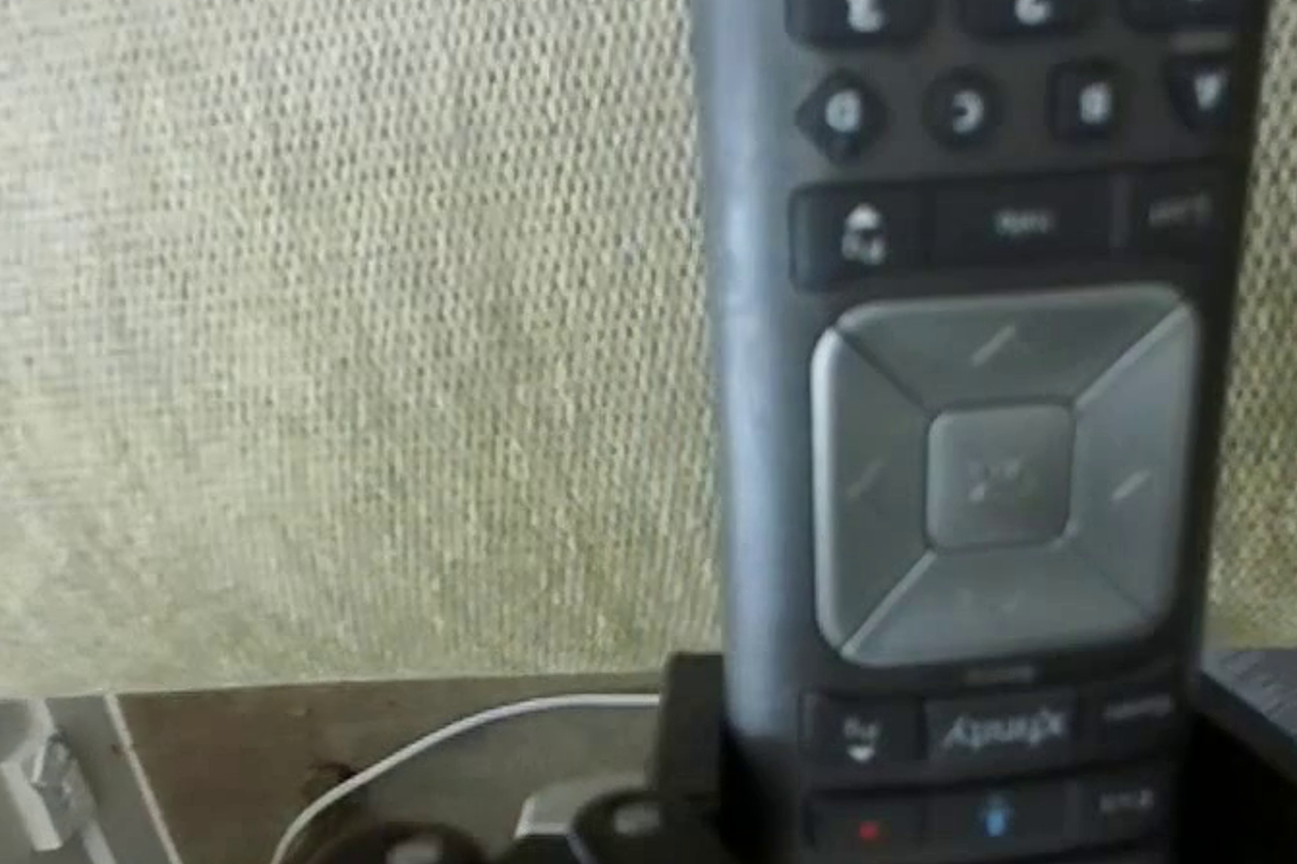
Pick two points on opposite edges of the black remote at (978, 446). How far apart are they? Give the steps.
Actual size ≈ 4.6 cm
Endpoints: (723, 446), (1216, 446)
Size in pixels = 1216 − 723 = 493 px
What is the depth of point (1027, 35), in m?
0.12
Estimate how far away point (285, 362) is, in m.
0.30
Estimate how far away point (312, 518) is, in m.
0.33
